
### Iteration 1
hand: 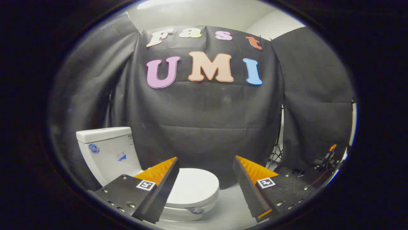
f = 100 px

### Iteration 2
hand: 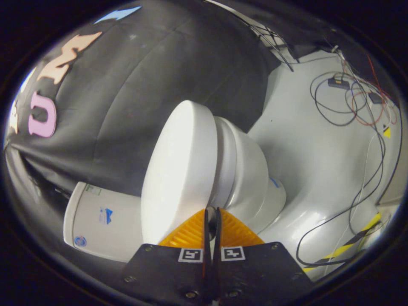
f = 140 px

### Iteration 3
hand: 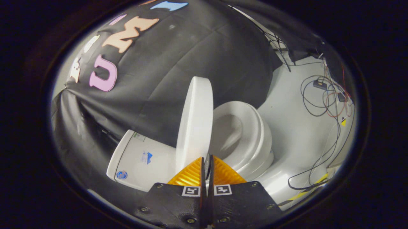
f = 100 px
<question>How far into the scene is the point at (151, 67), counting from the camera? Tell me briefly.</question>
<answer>Around 49.9 cm.</answer>
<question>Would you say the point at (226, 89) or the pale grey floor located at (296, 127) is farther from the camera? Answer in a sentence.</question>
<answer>The point at (226, 89), it's more distant.</answer>
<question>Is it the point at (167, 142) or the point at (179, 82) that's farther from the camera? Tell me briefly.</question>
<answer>The point at (167, 142).</answer>
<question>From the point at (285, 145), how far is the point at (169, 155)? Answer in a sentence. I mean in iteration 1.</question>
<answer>The distance is about 114.1 cm.</answer>
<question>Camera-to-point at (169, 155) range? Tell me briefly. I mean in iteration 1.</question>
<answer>75.2 cm from the camera.</answer>
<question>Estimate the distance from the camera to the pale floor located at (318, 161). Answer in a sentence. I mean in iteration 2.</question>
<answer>That's 34.5 cm.</answer>
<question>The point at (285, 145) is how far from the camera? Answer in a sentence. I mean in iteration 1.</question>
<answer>I'd estimate 83.8 cm.</answer>
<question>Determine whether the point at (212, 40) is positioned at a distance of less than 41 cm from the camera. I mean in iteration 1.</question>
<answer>No.</answer>
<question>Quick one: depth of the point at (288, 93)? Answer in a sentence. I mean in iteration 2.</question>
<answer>I'd estimate 54.9 cm.</answer>
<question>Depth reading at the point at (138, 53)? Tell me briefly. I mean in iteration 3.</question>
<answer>41.1 cm.</answer>
